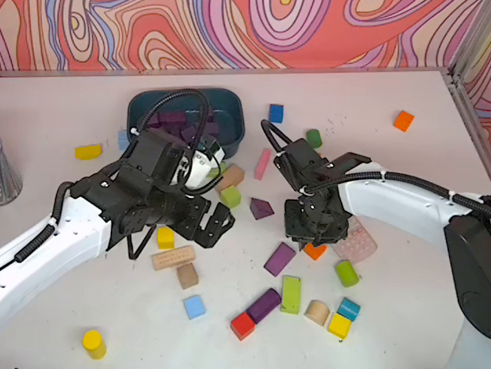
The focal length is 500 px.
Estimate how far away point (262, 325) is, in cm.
85.4
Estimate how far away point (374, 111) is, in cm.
114.3
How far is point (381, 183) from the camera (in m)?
0.623
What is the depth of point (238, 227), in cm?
97.2
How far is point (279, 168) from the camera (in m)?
0.804
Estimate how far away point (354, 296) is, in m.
0.882
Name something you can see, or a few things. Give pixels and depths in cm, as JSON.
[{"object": "purple long brick", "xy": [270, 298], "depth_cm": 86.1}, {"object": "purple brick", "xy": [283, 255], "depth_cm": 92.6}, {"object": "natural wood cylinder", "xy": [317, 310], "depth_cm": 86.1}, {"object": "green cylinder near calculator", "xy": [345, 270], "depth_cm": 89.2}, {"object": "red wooden cube", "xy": [242, 325], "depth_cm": 84.1}, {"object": "yellow wooden cylinder", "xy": [93, 340], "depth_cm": 78.7}]
